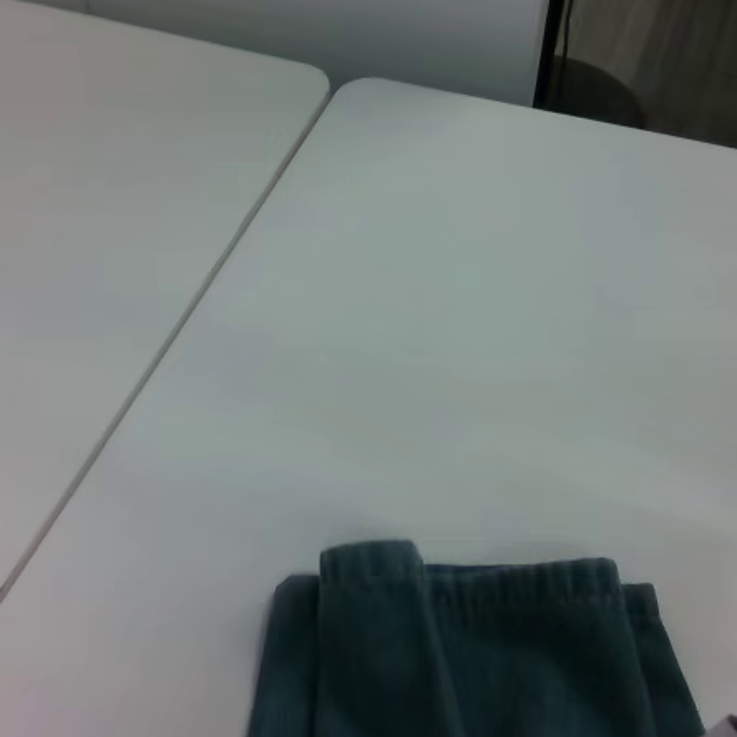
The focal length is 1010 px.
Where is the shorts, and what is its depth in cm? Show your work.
Location: (475, 664)
Opposite edges: (261, 651), (673, 651)
Span in pixels = 673 - 261 = 412 px
Physical span ≈ 19.1 cm
Depth = focal length * physical span / span in pixels = 1010 * 19.1 / 412 = 46.8 cm
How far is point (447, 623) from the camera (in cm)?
49.1
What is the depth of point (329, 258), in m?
0.657
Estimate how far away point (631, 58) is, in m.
1.806
